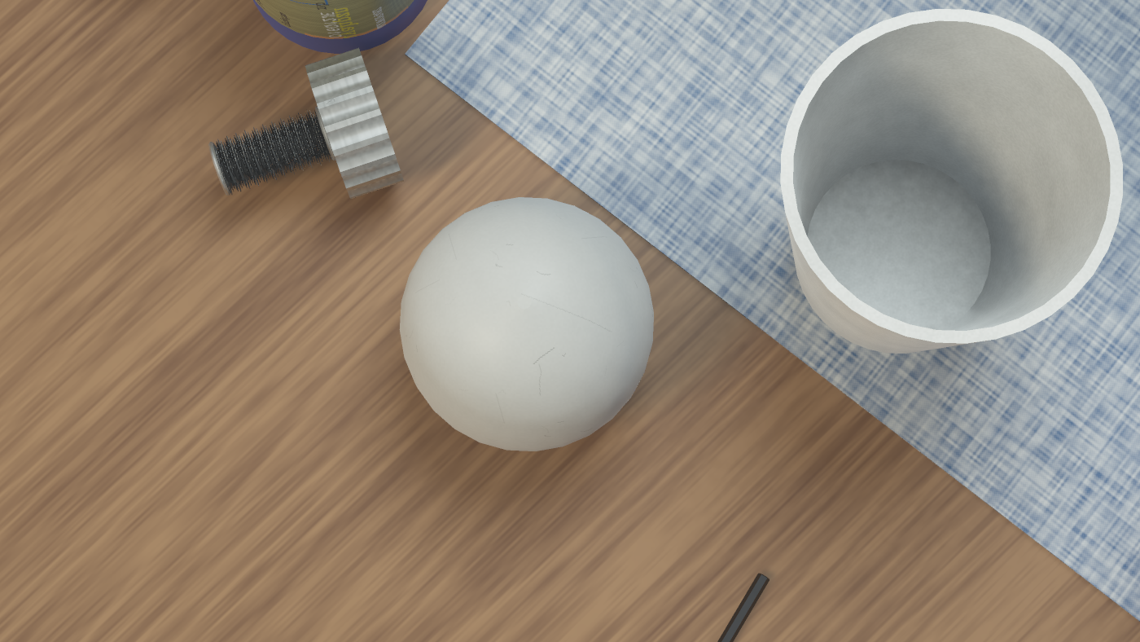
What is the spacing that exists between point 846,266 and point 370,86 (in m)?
0.140

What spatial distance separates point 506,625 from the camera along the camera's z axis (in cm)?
63.0

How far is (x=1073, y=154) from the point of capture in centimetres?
57.2

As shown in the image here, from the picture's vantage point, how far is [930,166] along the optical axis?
645 mm

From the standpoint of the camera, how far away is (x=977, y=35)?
0.562 m

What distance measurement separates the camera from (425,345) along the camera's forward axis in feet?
1.931

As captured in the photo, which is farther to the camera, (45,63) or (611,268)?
(45,63)

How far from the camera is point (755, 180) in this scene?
64.9 centimetres

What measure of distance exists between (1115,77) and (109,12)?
28.5cm

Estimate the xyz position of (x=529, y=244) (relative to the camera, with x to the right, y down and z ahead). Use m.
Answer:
(-0.010, -0.019, 0.583)

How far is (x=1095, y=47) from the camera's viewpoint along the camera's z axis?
655mm

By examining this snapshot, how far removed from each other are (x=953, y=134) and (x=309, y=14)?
0.175 meters

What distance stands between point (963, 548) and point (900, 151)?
0.110 m

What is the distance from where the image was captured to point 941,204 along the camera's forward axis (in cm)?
64.3

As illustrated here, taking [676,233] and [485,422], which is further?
[676,233]

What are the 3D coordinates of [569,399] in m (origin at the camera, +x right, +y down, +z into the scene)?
(0.000, 0.020, 0.584)
